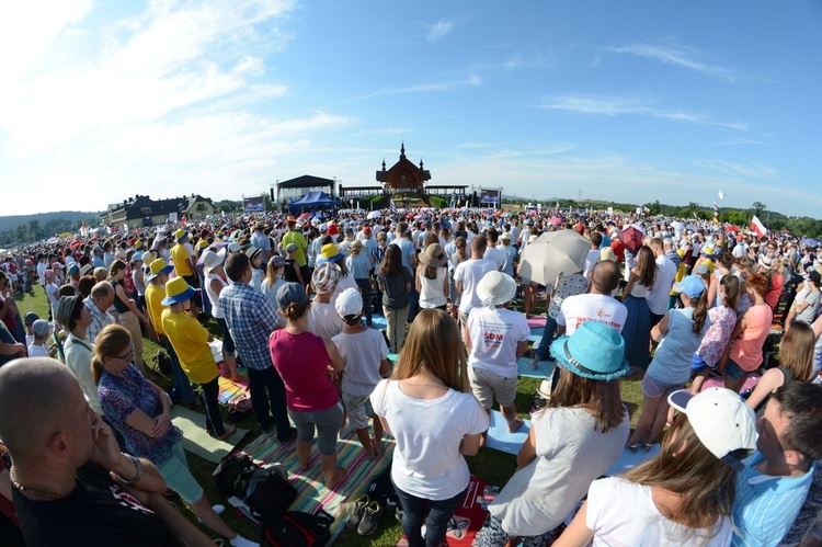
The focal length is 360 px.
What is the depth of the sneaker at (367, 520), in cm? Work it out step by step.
Opposite edges: (376, 500), (364, 536)
Real size across the line of sight ~ 33.1 cm
Apparent size = sqrt((376 - 364)**2 + (536 - 500)**2) = 38 px
Distance = focal length * real size / apparent size = 360 * 33.1 / 38 = 313.6 cm
